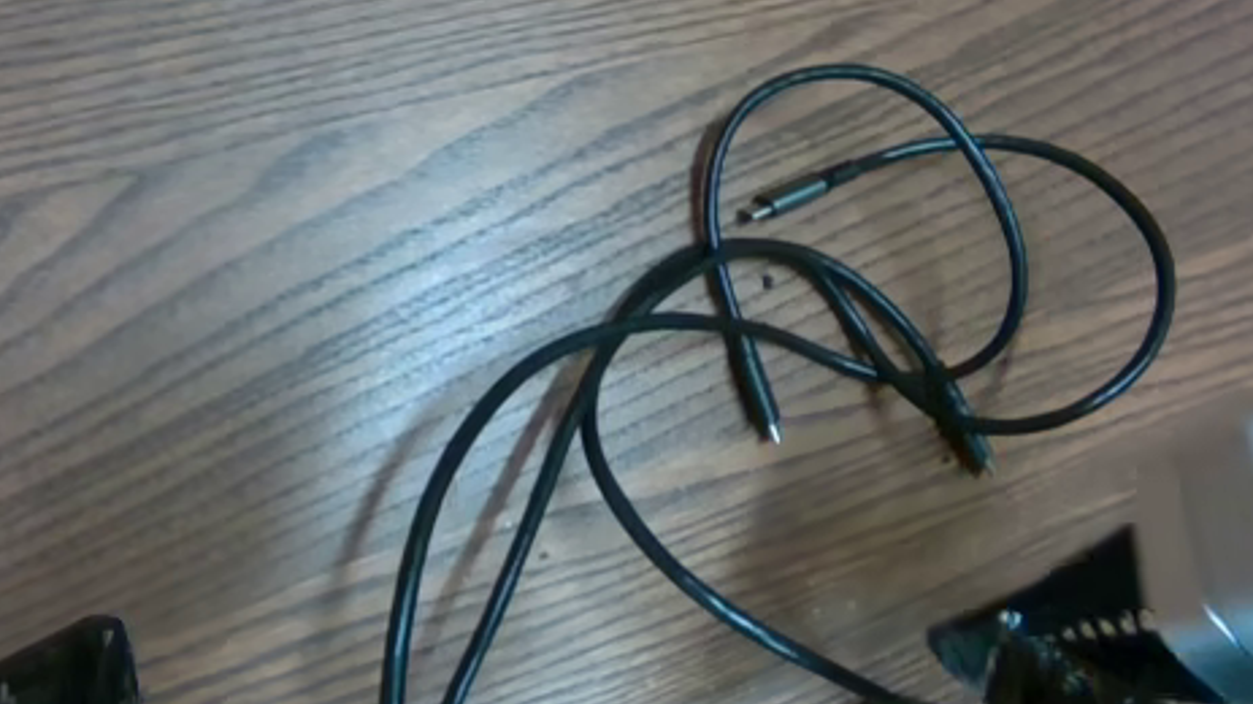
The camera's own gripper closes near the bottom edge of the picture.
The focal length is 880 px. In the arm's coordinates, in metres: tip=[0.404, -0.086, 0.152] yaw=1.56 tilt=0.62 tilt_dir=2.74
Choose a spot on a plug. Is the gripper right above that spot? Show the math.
Plug: pixel (791, 199)
Going straight down, the gripper lands at: (423, 539)
Error right in the image ≈ 0.116 m
Error up in the image ≈ 0.107 m
Image right, in the arm's axes = (cos(yaw), sin(yaw)) = (cos(1.56), sin(1.56)) = (0.011, 1.000)
Image up, in the arm's axes = (-sin(yaw), cos(yaw)) = (-1.000, 0.011)
Move = error right · image right + error up · image up = 0.116 · (0.011, 1.000) + 0.107 · (-1.000, 0.011) = (-0.106, 0.117) m
New position = tip + move = (0.404, -0.086) + (-0.106, 0.117) = (0.298, 0.031) m
Length of the move = √((-0.106)² + 0.117²) = 0.158 m
Lined up (within 0.02 m)? 0.158 ≥ 0.02, so no
